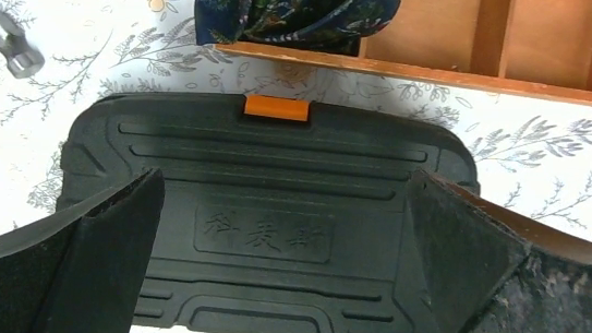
- Does the claw lie to the right of the flipped-out orange latch near x=258, y=106 here? Write 1 for yes and 0 for no.
- 1
- In the camera's frame, what displacement brings the tool case near x=284, y=242 to where the flipped-out orange latch near x=258, y=106 is? Give left/right, up/down and forward/back.
- Left 1.4 centimeters, up 7.8 centimeters, back 0.1 centimeters
